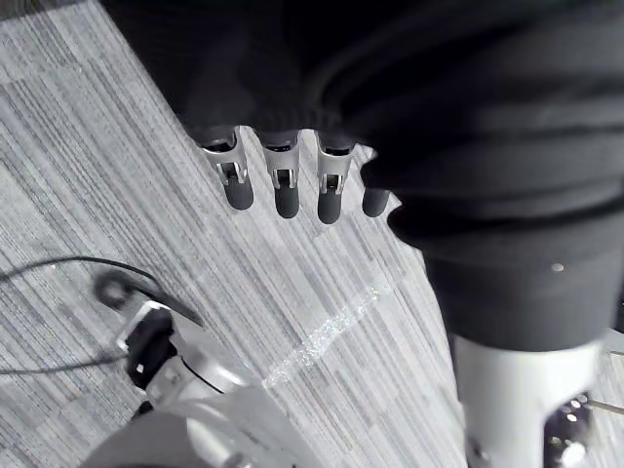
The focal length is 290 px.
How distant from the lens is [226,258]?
0.508m

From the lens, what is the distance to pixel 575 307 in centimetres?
6.0

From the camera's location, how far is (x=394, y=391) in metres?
0.749

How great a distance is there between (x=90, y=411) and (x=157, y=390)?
29.9 cm

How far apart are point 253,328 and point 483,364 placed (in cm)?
50.4

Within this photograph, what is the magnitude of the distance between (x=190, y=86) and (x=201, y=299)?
0.468m

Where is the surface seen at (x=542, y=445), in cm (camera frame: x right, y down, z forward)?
(5.4, 4.9, 7.2)

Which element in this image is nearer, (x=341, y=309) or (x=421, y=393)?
(x=341, y=309)

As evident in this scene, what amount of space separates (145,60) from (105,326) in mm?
504

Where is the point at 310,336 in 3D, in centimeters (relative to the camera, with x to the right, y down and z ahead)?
(-2.0, 18.3, 59.6)

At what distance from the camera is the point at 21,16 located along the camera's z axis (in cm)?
37.3

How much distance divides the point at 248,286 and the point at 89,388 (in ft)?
0.913

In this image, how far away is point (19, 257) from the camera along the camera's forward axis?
409mm

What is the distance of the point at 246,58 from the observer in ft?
0.211

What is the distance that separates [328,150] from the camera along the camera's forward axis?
0.483ft

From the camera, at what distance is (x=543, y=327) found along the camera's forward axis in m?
0.063

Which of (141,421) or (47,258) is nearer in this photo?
(141,421)

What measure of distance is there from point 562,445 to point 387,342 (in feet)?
2.221

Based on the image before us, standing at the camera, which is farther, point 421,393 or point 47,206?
point 421,393

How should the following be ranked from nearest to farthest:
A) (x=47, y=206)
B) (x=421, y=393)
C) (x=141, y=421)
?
(x=141, y=421) → (x=47, y=206) → (x=421, y=393)

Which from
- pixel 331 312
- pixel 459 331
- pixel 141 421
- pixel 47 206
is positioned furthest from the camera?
pixel 331 312

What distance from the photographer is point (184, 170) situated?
1.544ft

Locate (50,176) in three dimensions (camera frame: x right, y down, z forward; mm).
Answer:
(-378, -97, 411)
